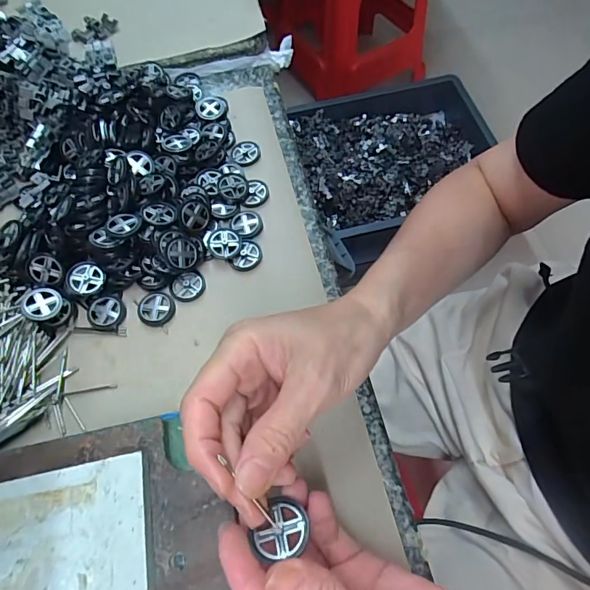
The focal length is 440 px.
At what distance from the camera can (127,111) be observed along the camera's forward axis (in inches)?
15.74

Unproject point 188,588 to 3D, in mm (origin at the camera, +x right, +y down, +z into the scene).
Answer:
(-54, 147, 221)

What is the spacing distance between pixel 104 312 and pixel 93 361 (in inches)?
1.47

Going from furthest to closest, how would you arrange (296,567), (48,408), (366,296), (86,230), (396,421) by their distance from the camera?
1. (396,421)
2. (86,230)
3. (48,408)
4. (366,296)
5. (296,567)

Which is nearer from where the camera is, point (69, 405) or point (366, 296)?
point (366, 296)

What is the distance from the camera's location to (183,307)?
341mm

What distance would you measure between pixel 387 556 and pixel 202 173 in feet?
1.044

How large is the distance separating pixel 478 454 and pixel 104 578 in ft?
1.015

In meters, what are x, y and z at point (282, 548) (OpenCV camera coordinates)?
(-0.005, 0.112, 0.196)

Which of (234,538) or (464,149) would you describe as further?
(464,149)

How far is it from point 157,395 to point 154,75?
1.074ft

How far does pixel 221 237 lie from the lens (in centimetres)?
35.8

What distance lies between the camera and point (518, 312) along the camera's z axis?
17.09 inches

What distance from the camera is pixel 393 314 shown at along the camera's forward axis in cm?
24.4

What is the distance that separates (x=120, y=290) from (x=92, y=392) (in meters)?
0.081

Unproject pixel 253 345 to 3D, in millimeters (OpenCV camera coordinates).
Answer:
(-20, 24, 209)

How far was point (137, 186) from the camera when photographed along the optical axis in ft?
1.164

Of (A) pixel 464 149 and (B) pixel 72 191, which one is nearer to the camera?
(B) pixel 72 191

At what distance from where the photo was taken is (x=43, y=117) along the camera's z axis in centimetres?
42.1

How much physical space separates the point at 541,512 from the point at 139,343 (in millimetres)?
342

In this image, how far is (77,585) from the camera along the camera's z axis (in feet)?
0.701

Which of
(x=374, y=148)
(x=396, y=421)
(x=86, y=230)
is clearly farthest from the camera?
(x=374, y=148)

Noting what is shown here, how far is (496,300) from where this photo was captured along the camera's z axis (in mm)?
463
